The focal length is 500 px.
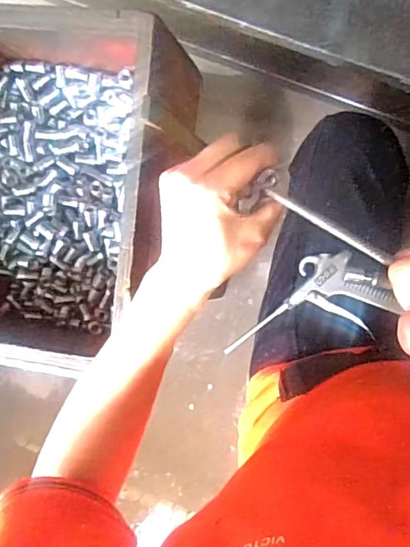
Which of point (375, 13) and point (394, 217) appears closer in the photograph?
point (375, 13)

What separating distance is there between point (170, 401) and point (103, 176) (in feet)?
1.996

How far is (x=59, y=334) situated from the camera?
0.670 m

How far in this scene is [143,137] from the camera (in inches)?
19.50

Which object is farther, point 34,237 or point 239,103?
point 239,103

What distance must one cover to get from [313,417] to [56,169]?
0.444 m

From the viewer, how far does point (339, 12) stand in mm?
390

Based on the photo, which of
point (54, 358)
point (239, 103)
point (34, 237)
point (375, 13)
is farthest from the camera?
point (239, 103)

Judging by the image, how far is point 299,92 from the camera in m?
0.941

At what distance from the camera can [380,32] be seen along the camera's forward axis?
0.389m

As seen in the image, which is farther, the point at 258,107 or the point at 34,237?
the point at 258,107

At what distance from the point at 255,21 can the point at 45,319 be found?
430 mm

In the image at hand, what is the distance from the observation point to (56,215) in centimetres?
63.3

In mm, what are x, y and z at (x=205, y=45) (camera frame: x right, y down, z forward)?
(5, -398, 915)

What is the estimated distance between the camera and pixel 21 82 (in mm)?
627

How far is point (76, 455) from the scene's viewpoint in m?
0.367

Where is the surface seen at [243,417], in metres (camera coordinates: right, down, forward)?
(0.045, 0.164, 0.554)

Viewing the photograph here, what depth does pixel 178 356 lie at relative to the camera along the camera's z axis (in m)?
1.085

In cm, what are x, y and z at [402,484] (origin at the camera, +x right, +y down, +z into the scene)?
(10.8, 11.6, 25.5)

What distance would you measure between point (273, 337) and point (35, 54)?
41.5 cm

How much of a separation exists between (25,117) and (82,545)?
1.619 ft

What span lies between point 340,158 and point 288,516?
0.420 metres

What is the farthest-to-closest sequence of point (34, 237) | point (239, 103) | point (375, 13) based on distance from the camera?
point (239, 103)
point (34, 237)
point (375, 13)
